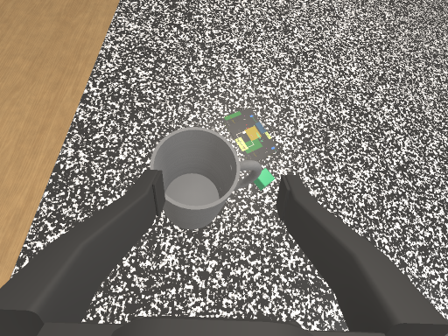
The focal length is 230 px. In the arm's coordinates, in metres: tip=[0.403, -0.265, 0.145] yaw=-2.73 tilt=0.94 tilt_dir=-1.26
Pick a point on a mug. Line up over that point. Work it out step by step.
Mug: pixel (198, 174)
Spot straight below the gripper: (201, 229)
Error right in the picture ~ -0.008 m
Error up in the picture ~ 0.071 m
Picture right, in the arm's axes = (cos(yaw), sin(yaw)) = (cos(-2.73), sin(-2.73)) = (-0.916, -0.400)
Picture up, in the arm's axes = (-sin(yaw), cos(yaw)) = (0.400, -0.916)
Move = error right * picture right + error up * picture up = -0.008 * (-0.916, -0.400) + 0.071 * (0.400, -0.916) = (0.036, -0.062) m
Goal = tip + move = (0.403, -0.265) + (0.036, -0.062) = (0.439, -0.327) m
Length of the move = sqrt(0.036**2 + (-0.062)**2) = 0.072 m
Already lined up (within 0.02 m)? 0.072 >= 0.02, so no
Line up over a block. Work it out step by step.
Block: pixel (263, 179)
Spot straight below the gripper: (201, 229)
Error right in the picture ~ 0.077 m
Error up in the picture ~ 0.066 m
Picture right, in the arm's axes = (cos(yaw), sin(yaw)) = (cos(-2.73), sin(-2.73)) = (-0.916, -0.400)
Picture up, in the arm's axes = (-sin(yaw), cos(yaw)) = (0.400, -0.916)
Move = error right * picture right + error up * picture up = 0.077 * (-0.916, -0.400) + 0.066 * (0.400, -0.916) = (-0.044, -0.091) m
Goal = tip + move = (0.403, -0.265) + (-0.044, -0.091) = (0.359, -0.356) m
Length of the move = sqrt((-0.044)**2 + (-0.091)**2) = 0.101 m
Already lined up (within 0.02 m)? 0.101 >= 0.02, so no
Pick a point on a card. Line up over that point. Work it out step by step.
Card: pixel (250, 135)
Spot straight below the gripper: (201, 229)
Error right in the picture ~ 0.065 m
Error up in the picture ~ 0.144 m
Picture right, in the arm's axes = (cos(yaw), sin(yaw)) = (cos(-2.73), sin(-2.73)) = (-0.916, -0.400)
Picture up, in the arm's axes = (-sin(yaw), cos(yaw)) = (0.400, -0.916)
Move = error right * picture right + error up * picture up = 0.065 * (-0.916, -0.400) + 0.144 * (0.400, -0.916) = (-0.002, -0.158) m
Goal = tip + move = (0.403, -0.265) + (-0.002, -0.158) = (0.401, -0.423) m
Length of the move = sqrt((-0.002)**2 + (-0.158)**2) = 0.158 m
Already lined up (within 0.02 m)? 0.158 >= 0.02, so no
